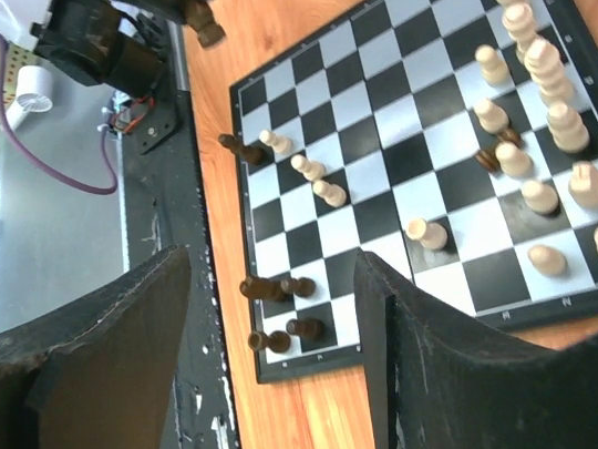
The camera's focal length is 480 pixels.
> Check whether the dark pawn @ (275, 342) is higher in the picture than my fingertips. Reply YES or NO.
NO.
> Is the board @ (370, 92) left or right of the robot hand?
Right.
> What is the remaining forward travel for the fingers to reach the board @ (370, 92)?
215 millimeters.
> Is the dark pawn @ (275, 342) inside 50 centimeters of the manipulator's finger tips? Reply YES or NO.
YES.
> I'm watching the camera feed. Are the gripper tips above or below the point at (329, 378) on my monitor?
Above.
